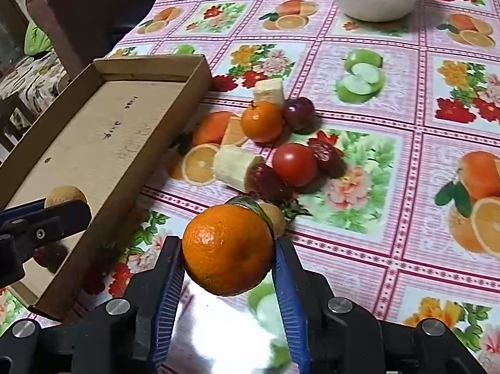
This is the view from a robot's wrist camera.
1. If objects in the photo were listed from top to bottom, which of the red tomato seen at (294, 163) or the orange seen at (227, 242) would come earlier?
The red tomato
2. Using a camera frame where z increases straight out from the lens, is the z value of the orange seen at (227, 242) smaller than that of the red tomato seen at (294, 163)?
Yes
